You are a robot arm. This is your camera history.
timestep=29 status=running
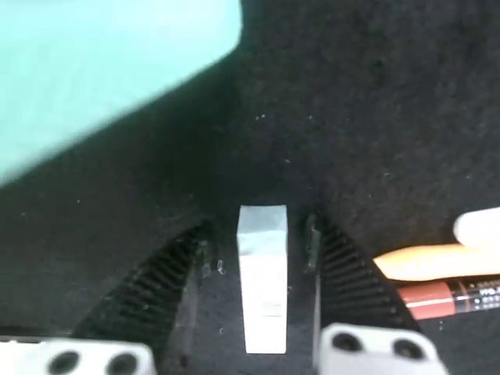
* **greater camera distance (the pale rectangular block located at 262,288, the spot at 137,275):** The pale rectangular block located at 262,288.
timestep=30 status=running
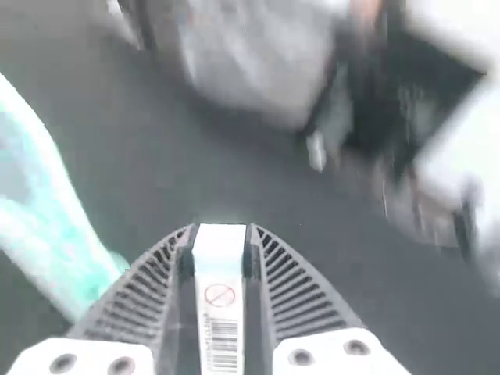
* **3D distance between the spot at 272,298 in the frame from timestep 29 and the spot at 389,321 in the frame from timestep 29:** 4.8 cm.
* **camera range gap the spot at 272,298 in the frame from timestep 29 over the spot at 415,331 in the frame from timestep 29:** 4.4 cm.
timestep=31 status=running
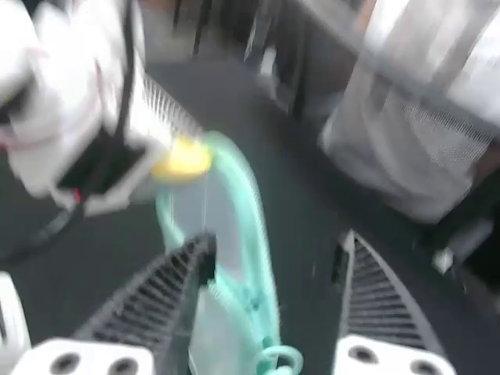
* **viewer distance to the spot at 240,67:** 74.1 cm.
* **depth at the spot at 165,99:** 59.2 cm.
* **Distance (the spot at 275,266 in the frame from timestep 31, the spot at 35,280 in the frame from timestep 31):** 24.6 cm.
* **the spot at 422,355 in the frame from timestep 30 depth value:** 37.1 cm.
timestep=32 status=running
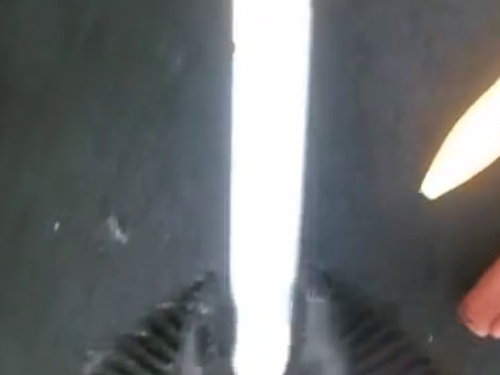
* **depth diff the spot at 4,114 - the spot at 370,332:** 2.7 cm.
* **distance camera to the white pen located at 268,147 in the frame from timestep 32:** 11.8 cm.
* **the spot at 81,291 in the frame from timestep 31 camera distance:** 33.7 cm.
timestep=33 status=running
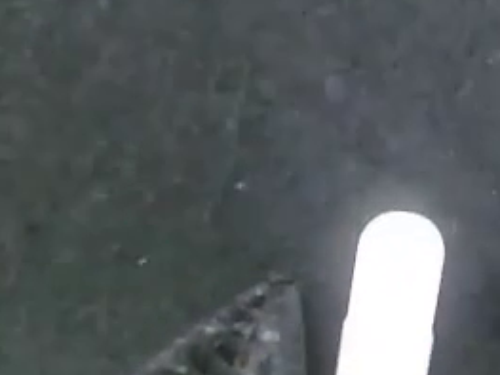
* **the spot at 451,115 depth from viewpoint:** 11.6 cm.
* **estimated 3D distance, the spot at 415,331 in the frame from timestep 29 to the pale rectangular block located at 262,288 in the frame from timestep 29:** 5.2 cm.
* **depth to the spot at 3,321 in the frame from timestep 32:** 15.2 cm.
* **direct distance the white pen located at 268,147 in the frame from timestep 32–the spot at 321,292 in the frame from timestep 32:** 3.0 cm.
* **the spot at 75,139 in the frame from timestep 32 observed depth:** 13.5 cm.
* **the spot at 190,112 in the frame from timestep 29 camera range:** 10.6 cm.
